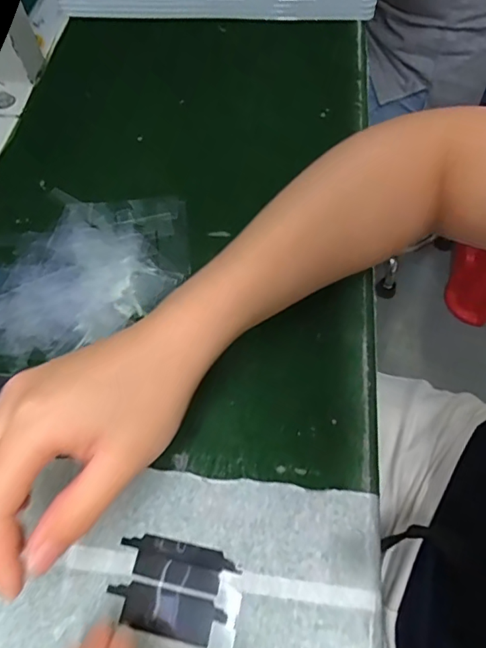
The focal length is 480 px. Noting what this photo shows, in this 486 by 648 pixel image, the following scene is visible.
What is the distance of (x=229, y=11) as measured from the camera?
0.443 metres

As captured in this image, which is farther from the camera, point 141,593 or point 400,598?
point 400,598

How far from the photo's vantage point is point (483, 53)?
0.660m

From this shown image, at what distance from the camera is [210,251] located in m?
0.331

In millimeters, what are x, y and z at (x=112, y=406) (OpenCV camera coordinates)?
(-53, 33, 198)

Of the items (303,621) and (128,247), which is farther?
(128,247)

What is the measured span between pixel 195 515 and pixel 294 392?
8.6 cm

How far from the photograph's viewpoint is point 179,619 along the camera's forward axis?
9.49 inches

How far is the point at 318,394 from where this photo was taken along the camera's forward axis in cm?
28.7

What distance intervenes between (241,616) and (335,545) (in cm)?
5.5

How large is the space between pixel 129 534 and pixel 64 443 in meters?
0.092

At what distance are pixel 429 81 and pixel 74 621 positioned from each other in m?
0.749

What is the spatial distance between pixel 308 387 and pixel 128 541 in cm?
12.7

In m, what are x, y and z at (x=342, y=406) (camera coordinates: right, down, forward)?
(0.057, 0.047, 0.283)

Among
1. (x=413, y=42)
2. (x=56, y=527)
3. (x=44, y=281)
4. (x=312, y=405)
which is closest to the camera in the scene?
(x=56, y=527)

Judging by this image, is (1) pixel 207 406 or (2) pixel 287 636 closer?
(2) pixel 287 636

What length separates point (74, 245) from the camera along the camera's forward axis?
0.338 metres

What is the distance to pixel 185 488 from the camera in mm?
267

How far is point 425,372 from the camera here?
1033mm

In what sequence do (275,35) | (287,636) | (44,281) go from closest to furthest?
1. (287,636)
2. (44,281)
3. (275,35)

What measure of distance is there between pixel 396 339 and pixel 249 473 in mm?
823

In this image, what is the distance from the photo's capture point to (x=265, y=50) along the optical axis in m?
0.416

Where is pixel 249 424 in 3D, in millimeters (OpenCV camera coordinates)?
(4, 56, 280)
